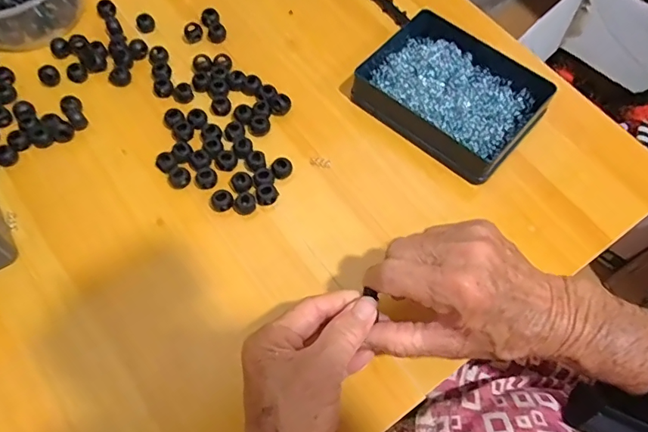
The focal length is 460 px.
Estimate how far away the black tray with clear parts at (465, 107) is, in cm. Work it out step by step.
Edge pixels: (382, 45), (521, 140)
Real size ≈ 15.1 cm
Size in the image = √((521 - 382)² + (140 - 45)²) = 168 px
Distance from the camera = focal length · real size / size in the image = 460 · 15.1 / 168 = 41.3 cm
